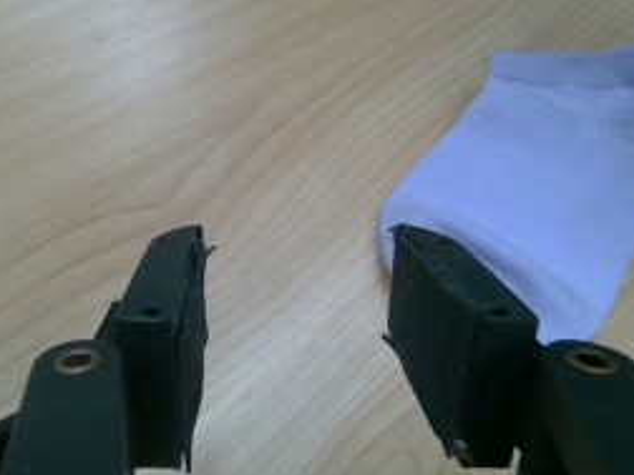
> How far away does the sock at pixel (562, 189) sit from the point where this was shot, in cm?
~22.7 centimetres
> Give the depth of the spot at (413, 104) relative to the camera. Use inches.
~9.8 inches
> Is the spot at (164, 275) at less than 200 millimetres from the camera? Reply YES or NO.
YES
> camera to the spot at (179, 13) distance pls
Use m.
~0.262 metres
